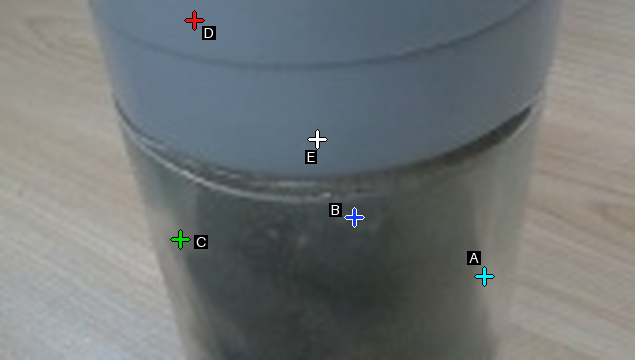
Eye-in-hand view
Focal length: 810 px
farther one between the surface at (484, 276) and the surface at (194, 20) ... the surface at (484, 276)
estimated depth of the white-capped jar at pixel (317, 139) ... 81 mm
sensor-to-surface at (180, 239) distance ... 99 mm
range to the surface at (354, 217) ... 88 mm
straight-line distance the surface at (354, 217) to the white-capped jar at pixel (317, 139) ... 12 mm
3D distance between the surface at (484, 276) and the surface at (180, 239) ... 40 mm
